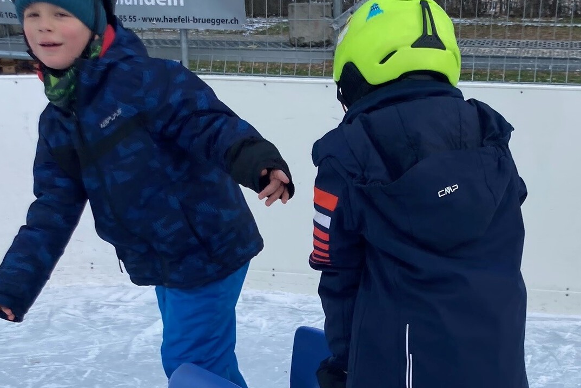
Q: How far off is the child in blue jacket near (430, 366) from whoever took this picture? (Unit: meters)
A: 1.88
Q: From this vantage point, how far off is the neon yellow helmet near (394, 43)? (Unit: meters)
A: 1.85
